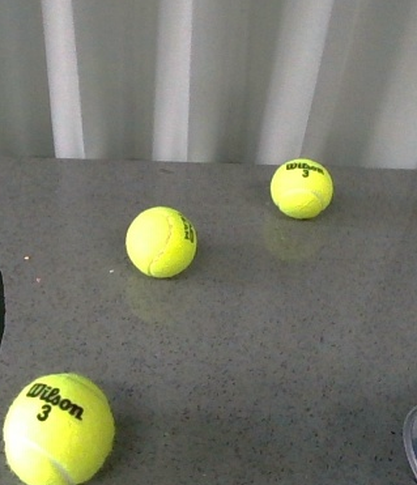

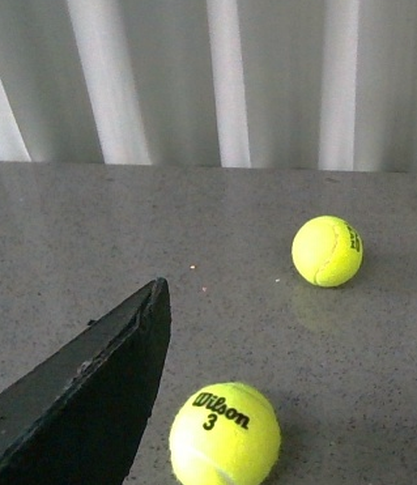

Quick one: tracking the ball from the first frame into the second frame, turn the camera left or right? right
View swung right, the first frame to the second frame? no
